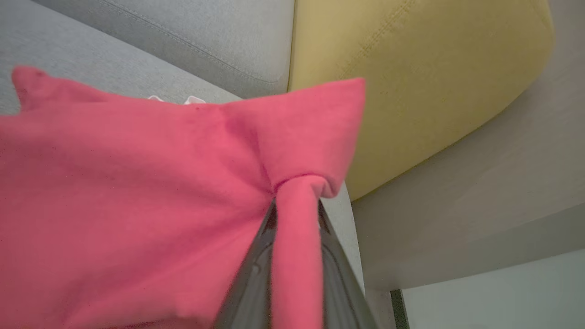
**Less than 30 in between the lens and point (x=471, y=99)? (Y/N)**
Y

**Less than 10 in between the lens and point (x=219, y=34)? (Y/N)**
N

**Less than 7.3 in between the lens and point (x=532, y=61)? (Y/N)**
N

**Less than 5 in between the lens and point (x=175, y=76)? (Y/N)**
N

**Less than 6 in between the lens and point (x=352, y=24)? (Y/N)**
N

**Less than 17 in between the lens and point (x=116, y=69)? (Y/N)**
Y

